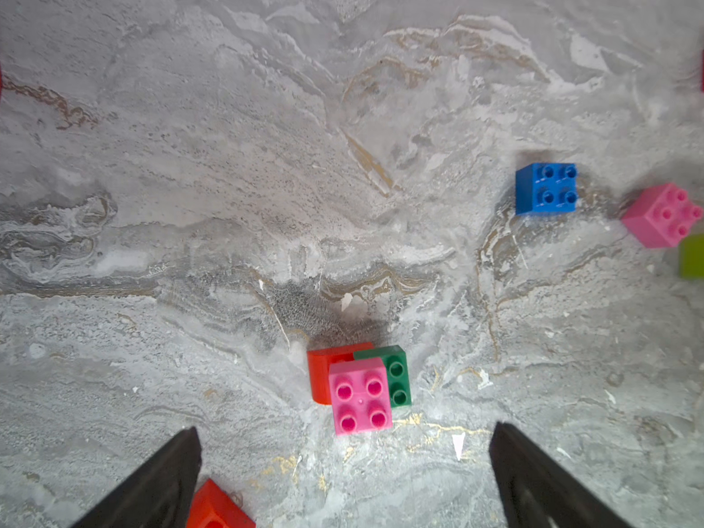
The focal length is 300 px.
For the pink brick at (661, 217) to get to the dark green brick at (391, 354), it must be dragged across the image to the left.
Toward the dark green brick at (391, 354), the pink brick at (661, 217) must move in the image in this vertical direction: down.
